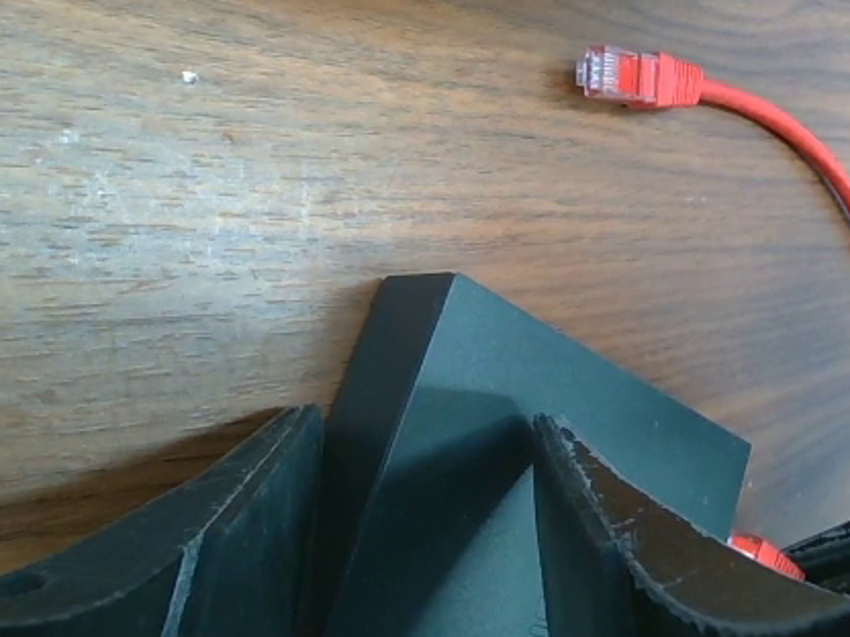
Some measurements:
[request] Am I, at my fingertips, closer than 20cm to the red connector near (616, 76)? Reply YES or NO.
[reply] YES
